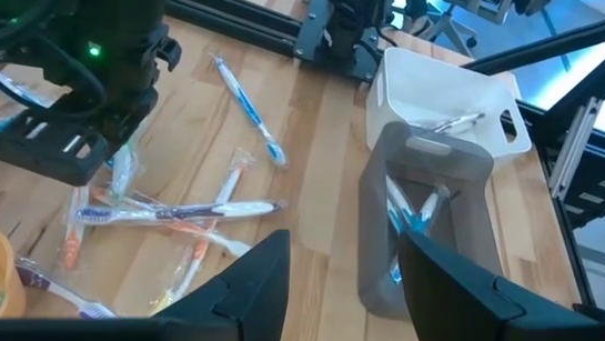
Tell me how far into the scene pixel (238, 44) sits, measured from the camera. Report lengths in cm.

Approx. 53.1 centimetres

What depth does the camera see pixel (122, 264) at, in cm?

Approx. 31.5 centimetres

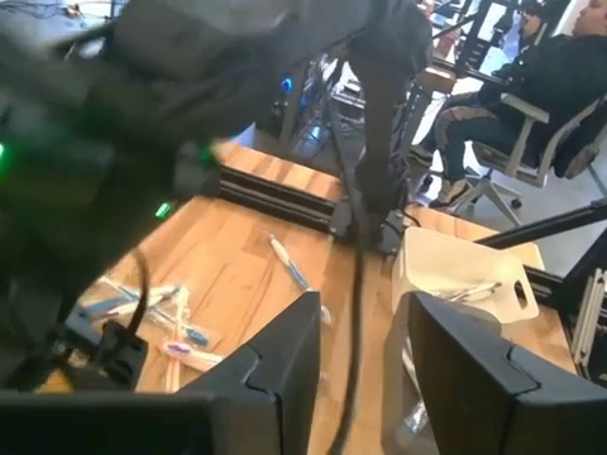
Tell me how far into the scene pixel (128, 29) sits, measured from the camera. Report lengths in cm.

Approx. 19.7 centimetres

What depth does the camera see pixel (114, 377) at, in cm?

Approx. 25.6 centimetres

